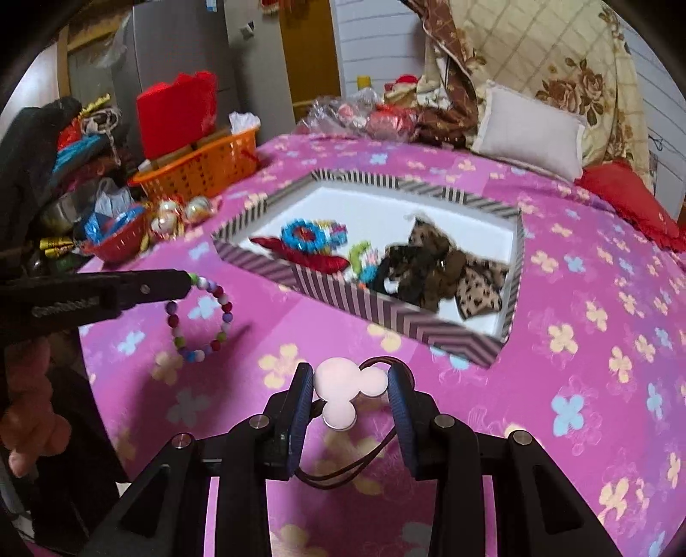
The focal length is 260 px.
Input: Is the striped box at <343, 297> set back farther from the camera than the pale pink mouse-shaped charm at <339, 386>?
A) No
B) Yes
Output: B
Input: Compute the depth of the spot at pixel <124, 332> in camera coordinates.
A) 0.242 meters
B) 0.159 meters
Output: A
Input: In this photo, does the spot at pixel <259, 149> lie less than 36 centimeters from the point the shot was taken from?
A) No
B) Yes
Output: A
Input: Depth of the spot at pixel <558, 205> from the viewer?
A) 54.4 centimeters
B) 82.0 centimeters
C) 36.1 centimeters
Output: C
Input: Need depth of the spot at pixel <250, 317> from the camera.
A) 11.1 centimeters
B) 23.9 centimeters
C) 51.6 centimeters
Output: B
